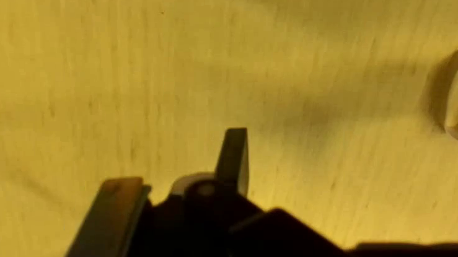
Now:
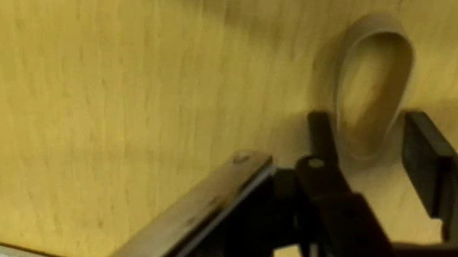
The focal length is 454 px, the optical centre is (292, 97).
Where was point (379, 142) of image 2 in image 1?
out of view
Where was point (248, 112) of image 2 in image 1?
[377, 109]
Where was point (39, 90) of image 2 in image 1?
[234, 95]
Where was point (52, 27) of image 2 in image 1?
[254, 53]
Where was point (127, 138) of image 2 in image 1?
[288, 128]
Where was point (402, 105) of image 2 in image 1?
out of view
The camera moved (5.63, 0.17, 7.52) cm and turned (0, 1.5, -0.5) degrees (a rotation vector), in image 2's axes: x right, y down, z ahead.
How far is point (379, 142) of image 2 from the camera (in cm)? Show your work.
Same point in image 1: out of view, so can't triangulate
Depth by eye ≈ 17.5 cm
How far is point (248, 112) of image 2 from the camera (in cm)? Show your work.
Same point in image 1: (377, 109)
Lens distortion: small
Without the rotation = (377, 109) rotated by (0, -1.5, 0.5) degrees = (365, 110)
Shift in x = 365 - 248 = 117 px
Pixels from centre = 365 - 292 = 73 px
Depth = (focal length · move right - pixels from centre · move ahead) / shift = (454 · 5.63 - 73 · 7.52) / 117 = (2556.02 - 548.96) / 117 = 2007.06 / 117 = 17.2 cm
